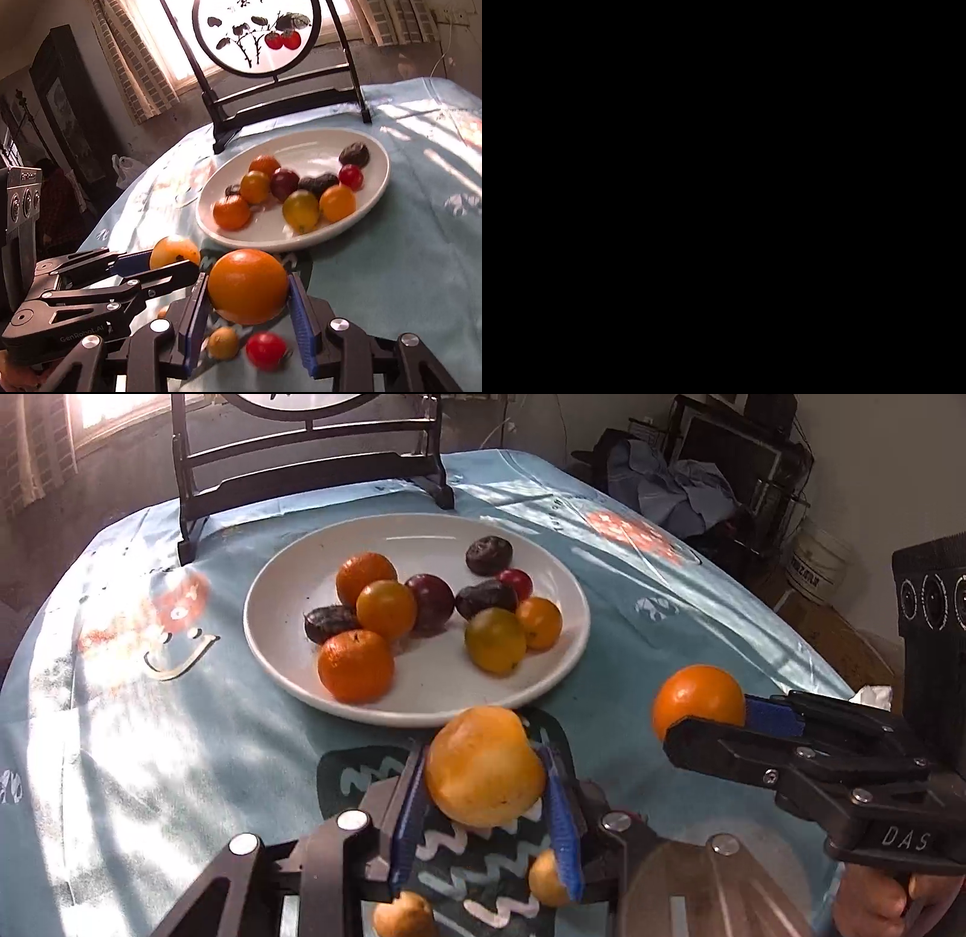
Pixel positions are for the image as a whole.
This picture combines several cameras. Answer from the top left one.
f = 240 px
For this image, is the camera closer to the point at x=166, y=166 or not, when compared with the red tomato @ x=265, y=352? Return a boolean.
false
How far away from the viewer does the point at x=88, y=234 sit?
about 172.1 centimeters
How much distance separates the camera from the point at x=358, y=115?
about 44.9 centimeters
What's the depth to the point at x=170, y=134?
about 146.6 centimeters
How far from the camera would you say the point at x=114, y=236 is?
about 43.1 centimeters
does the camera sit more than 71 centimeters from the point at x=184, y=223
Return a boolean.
false
